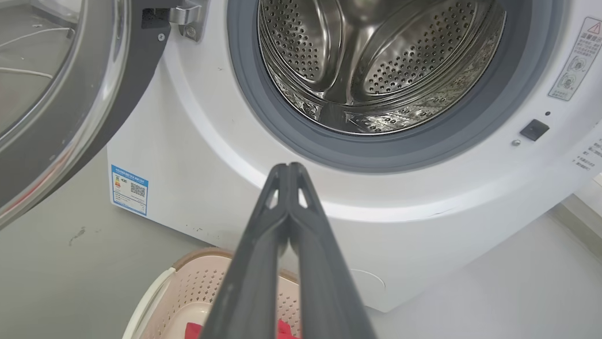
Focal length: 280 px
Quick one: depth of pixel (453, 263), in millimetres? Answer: 471mm
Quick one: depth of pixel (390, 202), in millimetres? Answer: 433mm
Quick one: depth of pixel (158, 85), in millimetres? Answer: 351mm
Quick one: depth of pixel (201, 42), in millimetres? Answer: 326mm
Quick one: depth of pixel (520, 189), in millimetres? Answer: 355mm
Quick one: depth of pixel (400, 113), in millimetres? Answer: 695mm
